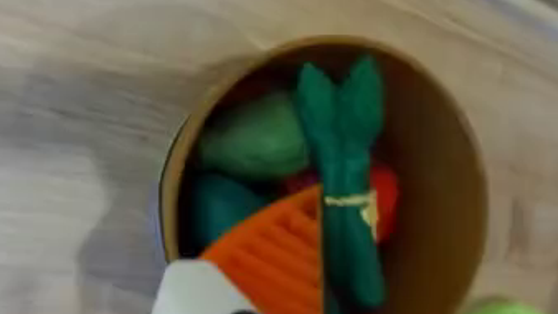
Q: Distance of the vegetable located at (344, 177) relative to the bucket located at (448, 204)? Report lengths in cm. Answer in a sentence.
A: From the bucket located at (448, 204) to the vegetable located at (344, 177) it is 7.0 centimetres.
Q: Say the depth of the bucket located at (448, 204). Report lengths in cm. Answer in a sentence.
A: Along the camera's viewing axis, the bucket located at (448, 204) is 27.1 centimetres out.
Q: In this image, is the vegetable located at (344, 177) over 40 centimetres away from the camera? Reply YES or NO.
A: NO
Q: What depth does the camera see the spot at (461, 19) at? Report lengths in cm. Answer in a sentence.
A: Seen from the camera, the spot at (461, 19) lies at a depth of 37.2 centimetres.
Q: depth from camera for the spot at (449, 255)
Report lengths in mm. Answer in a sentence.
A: The spot at (449, 255) lies at roughly 266 millimetres from the camera.
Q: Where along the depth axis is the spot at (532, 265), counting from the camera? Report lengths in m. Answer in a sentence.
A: Along the camera's viewing axis, the spot at (532, 265) is 0.393 metres out.
